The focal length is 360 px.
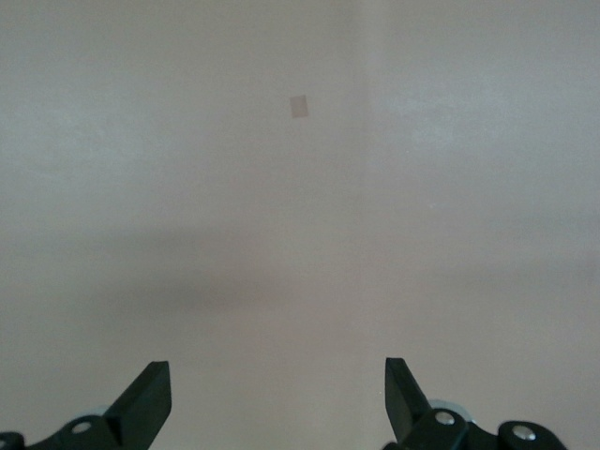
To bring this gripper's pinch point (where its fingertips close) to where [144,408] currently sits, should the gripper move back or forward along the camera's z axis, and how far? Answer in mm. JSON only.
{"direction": "back", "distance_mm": 39}

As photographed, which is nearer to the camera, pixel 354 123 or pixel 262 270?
pixel 354 123

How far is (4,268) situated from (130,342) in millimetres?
222

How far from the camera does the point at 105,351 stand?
1.902ft

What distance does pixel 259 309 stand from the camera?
1.867ft

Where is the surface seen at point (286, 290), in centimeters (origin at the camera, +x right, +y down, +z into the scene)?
(-2.6, 9.4, 56.3)

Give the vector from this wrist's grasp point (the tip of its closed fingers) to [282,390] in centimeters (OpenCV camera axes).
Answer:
(-2.3, 20.2, 42.9)

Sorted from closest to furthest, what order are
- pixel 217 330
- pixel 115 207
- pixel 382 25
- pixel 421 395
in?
pixel 421 395 → pixel 382 25 → pixel 115 207 → pixel 217 330

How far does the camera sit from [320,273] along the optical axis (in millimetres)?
558

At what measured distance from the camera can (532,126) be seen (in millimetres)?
517

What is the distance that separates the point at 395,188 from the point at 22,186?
55.1 centimetres

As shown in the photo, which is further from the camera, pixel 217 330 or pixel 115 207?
pixel 217 330

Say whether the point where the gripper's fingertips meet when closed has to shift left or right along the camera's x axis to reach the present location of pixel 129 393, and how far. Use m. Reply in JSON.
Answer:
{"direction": "left", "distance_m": 0.048}

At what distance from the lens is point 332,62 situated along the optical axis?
1.649ft

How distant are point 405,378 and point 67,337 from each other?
24.36 inches

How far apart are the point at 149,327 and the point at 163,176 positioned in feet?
0.787

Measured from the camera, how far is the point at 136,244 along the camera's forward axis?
1.803 feet

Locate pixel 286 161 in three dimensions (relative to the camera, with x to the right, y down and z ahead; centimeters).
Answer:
(-2.4, -9.8, 52.8)

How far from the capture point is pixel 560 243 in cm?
54.7

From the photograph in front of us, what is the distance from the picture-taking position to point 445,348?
1.900 ft

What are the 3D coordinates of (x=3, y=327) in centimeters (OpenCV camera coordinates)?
(-47.5, 15.6, 57.1)

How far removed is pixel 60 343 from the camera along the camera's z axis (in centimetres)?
57.7

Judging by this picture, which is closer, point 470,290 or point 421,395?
point 421,395

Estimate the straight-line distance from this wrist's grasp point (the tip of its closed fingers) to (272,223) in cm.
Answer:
38.8

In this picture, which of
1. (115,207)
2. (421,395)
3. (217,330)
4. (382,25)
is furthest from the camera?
(217,330)

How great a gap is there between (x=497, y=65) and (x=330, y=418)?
598 mm

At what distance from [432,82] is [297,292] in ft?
1.195
